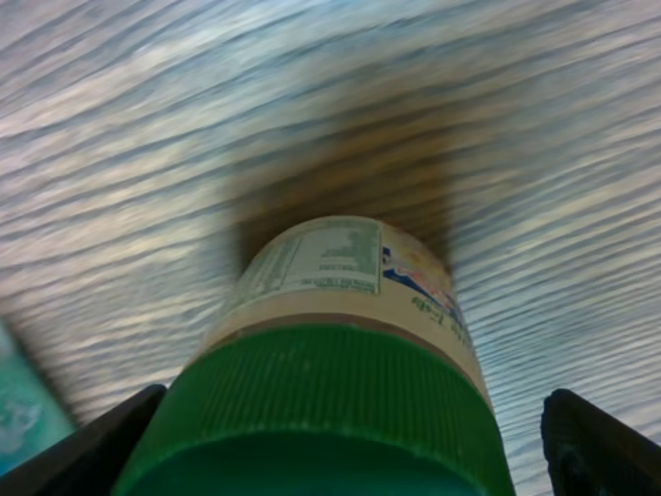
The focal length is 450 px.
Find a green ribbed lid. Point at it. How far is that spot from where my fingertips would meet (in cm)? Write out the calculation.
Where the fingertips would meet: pixel (369, 410), depth: about 9.5 cm
Green ribbed lid: pixel (317, 408), depth: about 6.6 cm
Forward = object depth - fingertip depth = 6.6 - 9.5 = -2.9 cm
Right of the fingertips: about -0.8 cm
Down from the fingertips: about -1.1 cm
Distance = sqrt(forward^2 + right^2 + down^2) = sqrt((-2.9)^2 + (-0.8)^2 + (-1.1)^2) = 3.2 cm
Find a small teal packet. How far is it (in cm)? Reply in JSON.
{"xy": [3, 420], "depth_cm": 13.7}
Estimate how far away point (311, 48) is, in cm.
11.6
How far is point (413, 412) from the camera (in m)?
0.070
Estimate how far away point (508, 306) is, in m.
0.143
